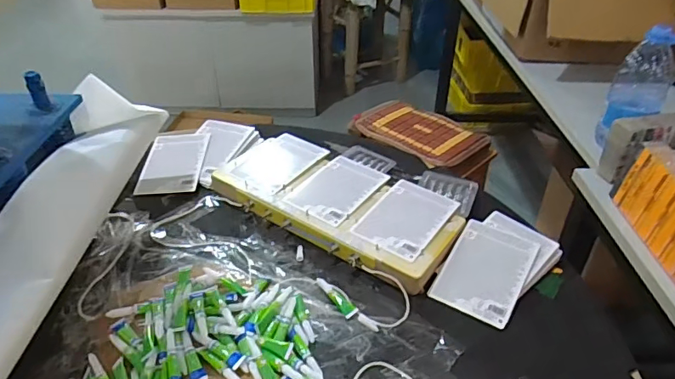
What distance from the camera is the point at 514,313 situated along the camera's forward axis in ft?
2.269

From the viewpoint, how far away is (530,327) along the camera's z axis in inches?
26.56

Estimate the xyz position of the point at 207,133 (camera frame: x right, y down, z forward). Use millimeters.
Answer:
(-264, -113, 1007)

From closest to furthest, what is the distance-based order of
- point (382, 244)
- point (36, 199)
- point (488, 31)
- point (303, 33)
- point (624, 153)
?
point (36, 199), point (382, 244), point (624, 153), point (488, 31), point (303, 33)

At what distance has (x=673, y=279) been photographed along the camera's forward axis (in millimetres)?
741

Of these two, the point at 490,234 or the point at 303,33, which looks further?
the point at 303,33

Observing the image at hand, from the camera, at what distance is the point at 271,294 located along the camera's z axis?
0.689m

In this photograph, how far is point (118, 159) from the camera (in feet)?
2.357

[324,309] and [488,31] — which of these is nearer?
[324,309]

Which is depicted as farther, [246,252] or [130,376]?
[246,252]

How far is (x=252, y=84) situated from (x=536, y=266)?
212.2 centimetres

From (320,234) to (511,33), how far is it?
0.984 meters

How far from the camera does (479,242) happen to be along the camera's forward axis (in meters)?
0.777

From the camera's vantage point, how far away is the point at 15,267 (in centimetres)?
52.1

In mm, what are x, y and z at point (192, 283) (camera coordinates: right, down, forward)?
(-207, 134, 705)

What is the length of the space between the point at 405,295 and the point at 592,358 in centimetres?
25.4

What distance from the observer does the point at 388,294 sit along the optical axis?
72.2 cm

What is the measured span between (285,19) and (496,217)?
1.859m

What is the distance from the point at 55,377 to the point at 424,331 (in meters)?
0.469

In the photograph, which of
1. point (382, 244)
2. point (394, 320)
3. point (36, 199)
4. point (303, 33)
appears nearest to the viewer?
point (36, 199)

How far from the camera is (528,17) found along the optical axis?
1.347 meters

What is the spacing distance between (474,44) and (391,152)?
170.5cm

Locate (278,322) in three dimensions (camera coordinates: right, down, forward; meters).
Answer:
(-0.078, 0.176, 0.656)
